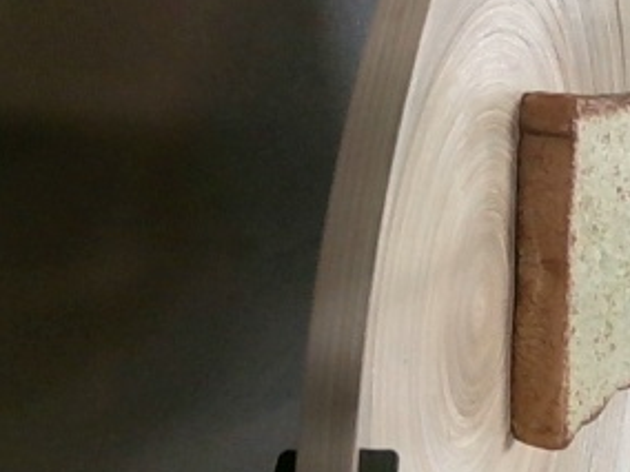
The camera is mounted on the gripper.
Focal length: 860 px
Check if the plate near x=498, y=78 is closer to camera than point x=78, y=357.
No
From this vantage point, how far off is point x=560, y=103? Roughly is fine.
0.24 m
How much distance lies between point x=624, y=368 and the plate near x=498, y=78, point to point? Roughly is fine.
0.11 m
quick q: point x=140, y=284 under 0.4 m from the cam?
Yes
Hey, which is nearer the camera, point x=331, y=78 or point x=196, y=284?
Point x=196, y=284
From where this photo was taken, how far away is point x=234, y=278? Roughly is fine.
0.24 m
Measure the straight-line distance from point x=78, y=357 to point x=331, y=78. Roughly is fine.
0.13 m
